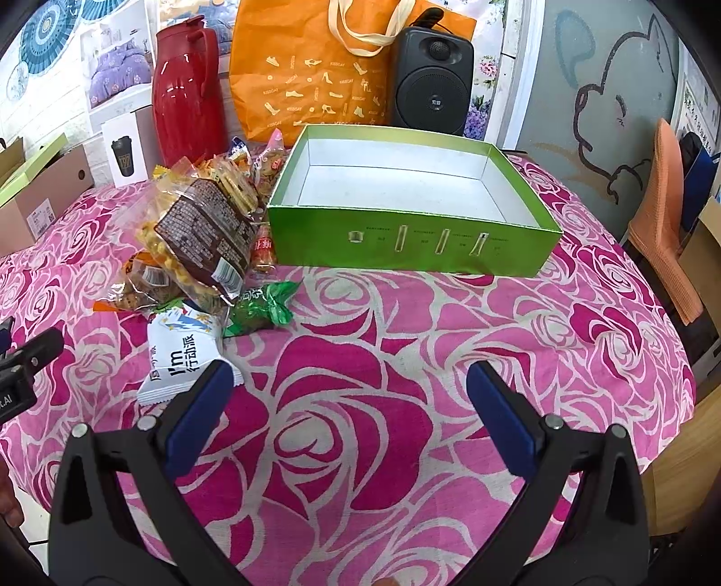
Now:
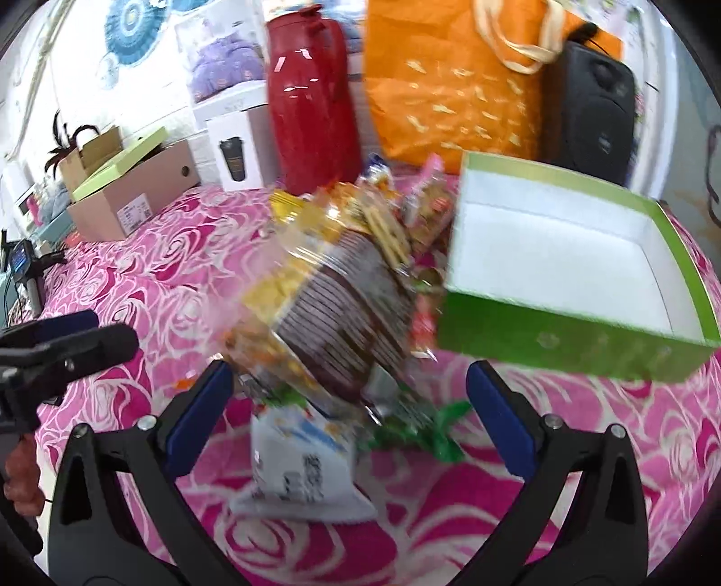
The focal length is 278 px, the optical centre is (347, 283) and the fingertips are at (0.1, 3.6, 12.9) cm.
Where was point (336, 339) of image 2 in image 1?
[190, 235]
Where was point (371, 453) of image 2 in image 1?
[235, 339]
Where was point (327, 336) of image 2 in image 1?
[183, 232]
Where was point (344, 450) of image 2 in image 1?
[210, 329]
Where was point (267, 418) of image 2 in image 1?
[156, 320]
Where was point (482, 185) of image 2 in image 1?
[321, 149]
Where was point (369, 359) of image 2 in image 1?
[214, 253]
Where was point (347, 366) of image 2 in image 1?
[199, 253]
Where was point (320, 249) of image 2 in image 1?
[180, 189]
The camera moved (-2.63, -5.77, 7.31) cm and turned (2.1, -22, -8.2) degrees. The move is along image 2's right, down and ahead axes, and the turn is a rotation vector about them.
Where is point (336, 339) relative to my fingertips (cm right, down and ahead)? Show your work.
Same point in image 1: (190, 235)
Lens distortion: too large to triangulate
Estimated depth: about 11.4 cm
Right of the camera = (x - centre x) * depth / focal length = (336 - 347) * 11.4 / 278 = -0.5 cm
Down from the camera = (y - centre y) * depth / focal length = (339 - 283) * 11.4 / 278 = 2.3 cm
Offset = (right, down, depth) - fingertips = (-0.5, 2.3, 11.4) - (0.1, 3.6, 12.9) = (-0.6, -1.3, -1.5) cm
Is that point where the fingertips would close? maybe
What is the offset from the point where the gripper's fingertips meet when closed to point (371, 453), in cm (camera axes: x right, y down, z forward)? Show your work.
Same point in image 1: (235, 339)
Lens distortion: too large to triangulate
Estimated depth: about 14.3 cm
Right of the camera: about 1.4 cm
Down from the camera: about 10.1 cm
Offset = (right, down, depth) - fingertips = (1.4, 10.1, 14.3) - (0.1, 3.6, 12.9) = (1.3, 6.5, 1.4) cm
Is that point where the fingertips would close? no
